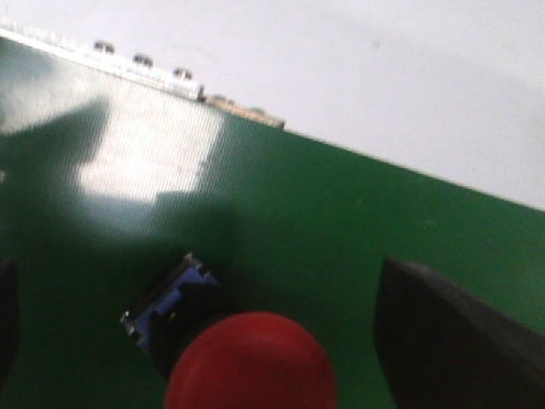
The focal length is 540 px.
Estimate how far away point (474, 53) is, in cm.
29.5
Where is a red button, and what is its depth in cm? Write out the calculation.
Position in the image: (253, 395)
Edge pixels: (168, 386), (335, 386)
Apparent span = 335 - 168 = 167 px
Physical span ≈ 3.3 cm
Depth = focal length · physical span / apparent span = 540 · 3.3 / 167 = 10.7 cm
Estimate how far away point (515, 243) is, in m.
0.22
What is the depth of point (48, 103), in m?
0.17
